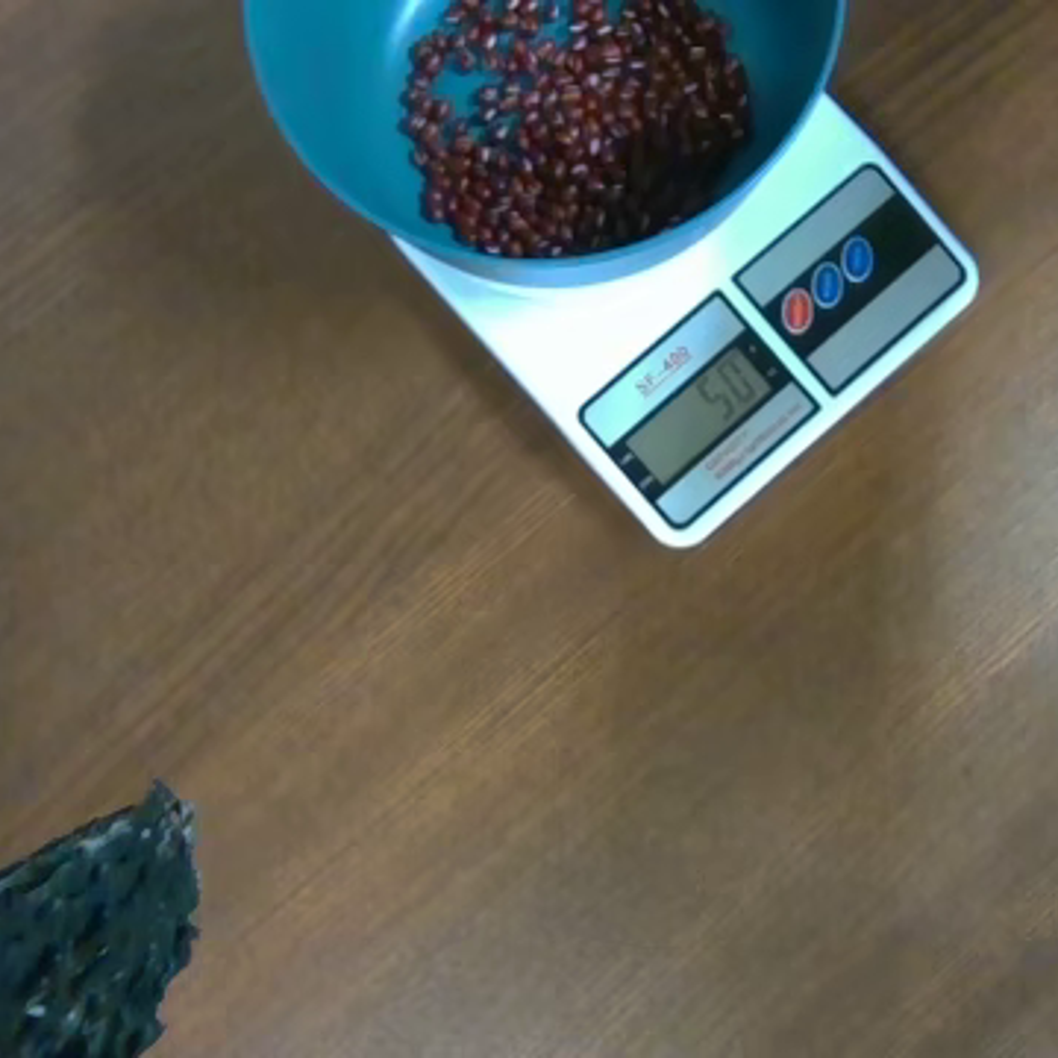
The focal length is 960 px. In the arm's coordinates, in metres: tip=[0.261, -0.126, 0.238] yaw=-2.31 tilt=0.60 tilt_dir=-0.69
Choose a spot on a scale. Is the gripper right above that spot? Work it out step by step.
Scale: at (697, 362)
Spot straight below the gripper: (667, 722)
Offset right in the image ≈ 0.010 m
Offset up in the image ≈ 0.126 m
Image right, in the arm's axes = (cos(yaw), sin(yaw)) = (cos(-2.31), sin(-2.31)) = (-0.674, -0.739)
Image up, in the arm's axes = (-sin(yaw), cos(yaw)) = (0.739, -0.674)
Move = offset right × image right + offset up × image up = 0.010 × (-0.674, -0.739) + 0.126 × (0.739, -0.674) = (0.086, -0.092) m
New position = tip + move = (0.261, -0.126) + (0.086, -0.092) = (0.347, -0.218) m
Distance to move = √(0.086² + (-0.092)²) = 0.126 m
Lined up (within 0.02 m)? 0.126 ≥ 0.02, so no
